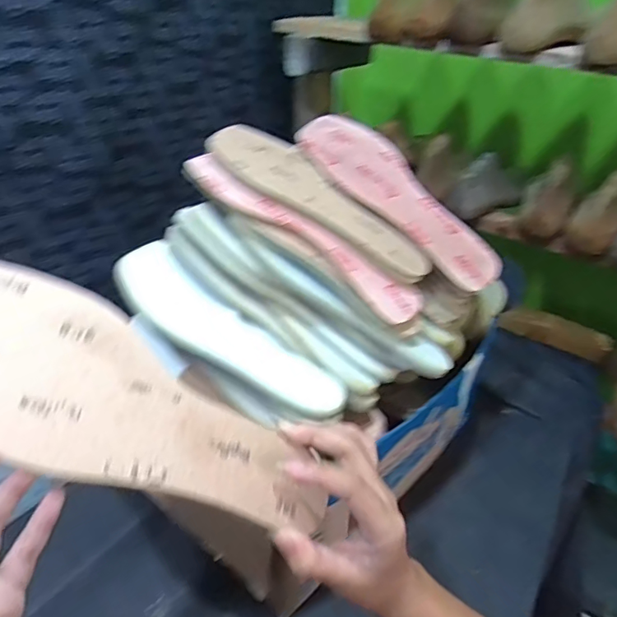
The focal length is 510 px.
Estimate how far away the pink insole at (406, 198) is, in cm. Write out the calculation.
Endpoints: (311, 121), (498, 277)
Physical span ≈ 23.9 cm
Apparent span = √((498 − 311)² + (277 − 121)²) = 244 px
Distance from the camera = focal length × physical span ÷ apparent span = 510 × 23.9 ÷ 244 = 50.0 cm
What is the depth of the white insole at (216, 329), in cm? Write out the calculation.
Endpoints: (125, 255), (328, 418)
Physical span ≈ 22.4 cm
Apparent span = √((328 − 125)² + (418 − 255)²) = 260 px
Distance from the camera = focal length × physical span ÷ apparent span = 510 × 22.4 ÷ 260 = 43.9 cm
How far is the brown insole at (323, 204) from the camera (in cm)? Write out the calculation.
Endpoints: (216, 132), (432, 266)
Physical span ≈ 23.6 cm
Apparent span = √((432 − 216)² + (266 − 132)²) = 254 px
Distance from the camera = focal length × physical span ÷ apparent span = 510 × 23.6 ÷ 254 = 47.4 cm
